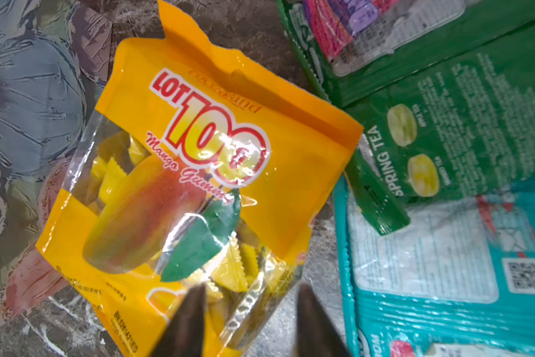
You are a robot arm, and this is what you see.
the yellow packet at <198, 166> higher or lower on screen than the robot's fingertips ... higher
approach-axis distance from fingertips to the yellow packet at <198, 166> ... 49 millimetres
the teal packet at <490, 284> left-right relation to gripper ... right
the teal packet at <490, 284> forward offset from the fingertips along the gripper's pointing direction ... 14 millimetres
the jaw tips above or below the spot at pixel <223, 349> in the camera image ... above
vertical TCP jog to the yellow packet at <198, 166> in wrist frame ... up: 22 millimetres
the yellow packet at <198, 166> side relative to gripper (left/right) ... left
